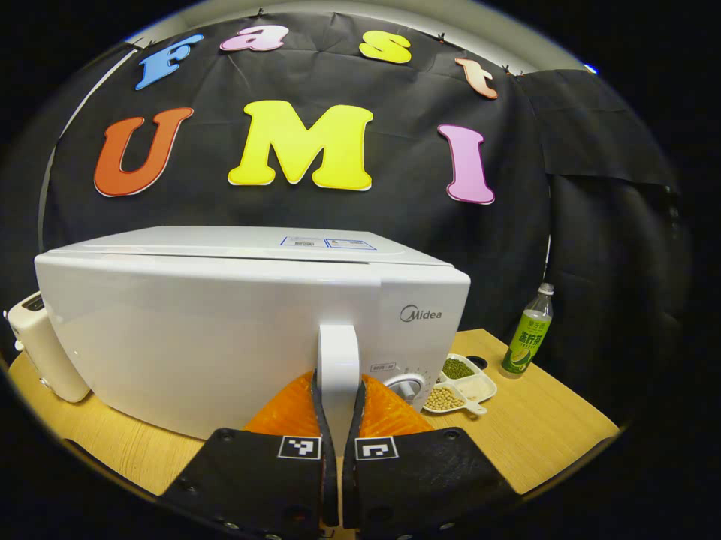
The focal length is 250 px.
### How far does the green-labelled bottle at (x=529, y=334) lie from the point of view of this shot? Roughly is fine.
~33 cm

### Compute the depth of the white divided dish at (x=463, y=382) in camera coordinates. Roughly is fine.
~33 cm

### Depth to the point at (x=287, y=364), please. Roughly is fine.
~13 cm

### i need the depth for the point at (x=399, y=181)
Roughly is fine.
~59 cm

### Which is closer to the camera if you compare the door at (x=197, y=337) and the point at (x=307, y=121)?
the door at (x=197, y=337)

